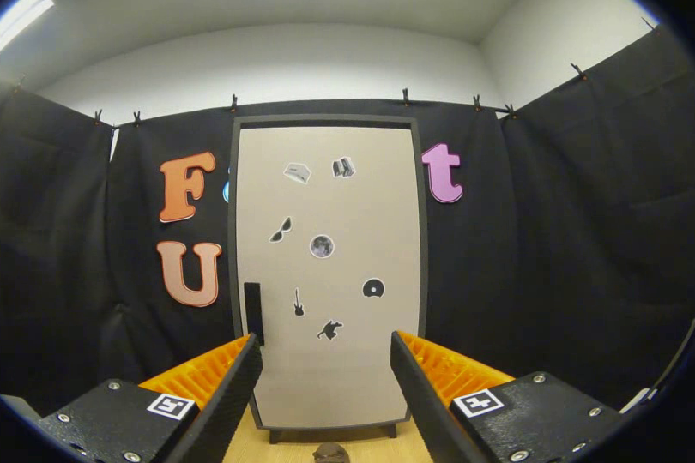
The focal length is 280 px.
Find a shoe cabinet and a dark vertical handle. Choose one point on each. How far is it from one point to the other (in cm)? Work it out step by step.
Shoe cabinet: pixel (329, 278), depth ~ 48.4 cm
Dark vertical handle: pixel (253, 311), depth ~ 45.6 cm
Gap in the image plane ~ 14.9 cm
Depth gap = 48.4 - 45.6 = 2.8 cm
Total distance = sqrt(gap in the image plane**2 + depth gap**2) = sqrt(14.9**2 + 2.8**2) = 15.2 cm
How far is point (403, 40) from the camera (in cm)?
176.4
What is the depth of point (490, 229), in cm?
107.7
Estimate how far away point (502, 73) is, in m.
1.626
